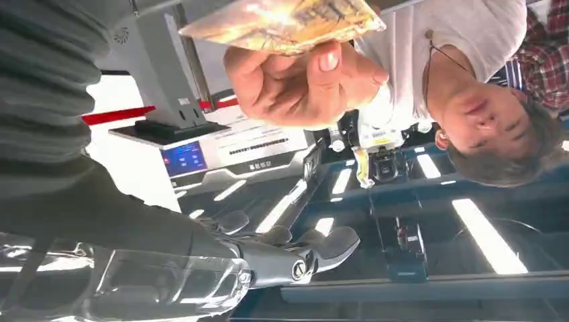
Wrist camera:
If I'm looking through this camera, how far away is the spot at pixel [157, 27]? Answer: I'd say 1.29 m.
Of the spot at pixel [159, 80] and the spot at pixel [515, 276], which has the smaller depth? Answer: Going with the spot at pixel [159, 80].
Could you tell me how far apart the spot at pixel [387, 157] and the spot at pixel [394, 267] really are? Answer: They're about 0.72 m apart.
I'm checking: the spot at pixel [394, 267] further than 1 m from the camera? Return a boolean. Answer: True
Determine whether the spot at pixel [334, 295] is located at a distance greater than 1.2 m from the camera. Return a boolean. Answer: True
